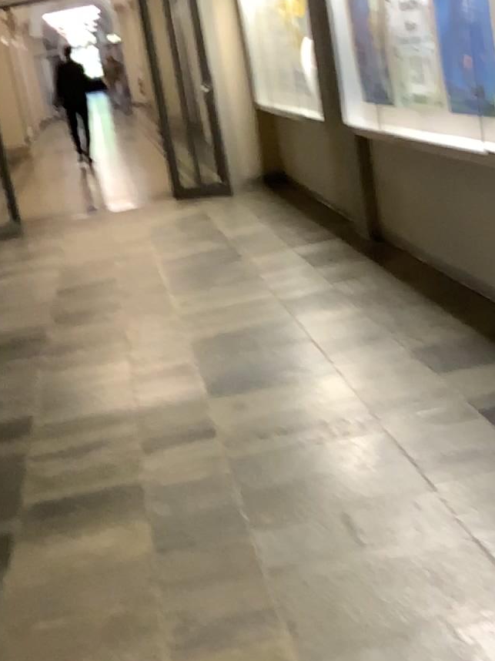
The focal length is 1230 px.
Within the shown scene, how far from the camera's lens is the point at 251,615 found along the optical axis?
3.18 meters

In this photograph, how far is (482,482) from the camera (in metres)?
3.82

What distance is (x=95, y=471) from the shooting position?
455 cm

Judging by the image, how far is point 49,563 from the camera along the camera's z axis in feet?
12.4

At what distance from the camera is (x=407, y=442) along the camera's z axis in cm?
428

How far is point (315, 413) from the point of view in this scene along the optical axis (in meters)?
4.75
